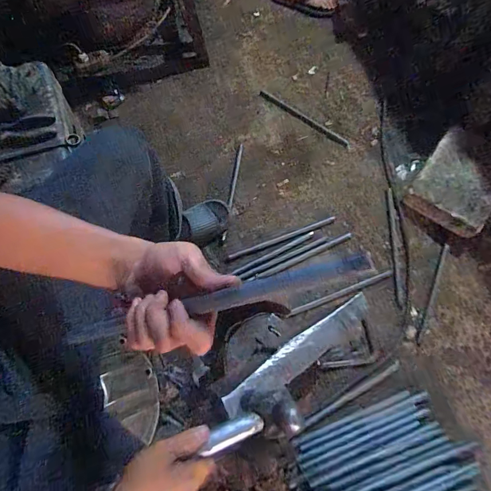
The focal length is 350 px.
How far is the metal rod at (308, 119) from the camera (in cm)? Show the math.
Opposite edges: (259, 92), (349, 146)
Actual span ≈ 35.4 cm
Span in pixels = sqrt((349 - 259)^2 + (146 - 92)^2) = 105 px
Distance from the camera = focal length * actual span / span in pixels = 350 * 35.4 / 105 = 118.0 cm
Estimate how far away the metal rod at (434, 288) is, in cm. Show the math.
Opposite edges: (448, 244), (416, 344)
Actual span ≈ 28.4 cm
Span in pixels = sqrt((448 - 416)^2 + (344 - 244)^2) = 105 px
Distance from the camera = focal length * actual span / span in pixels = 350 * 28.4 / 105 = 94.7 cm
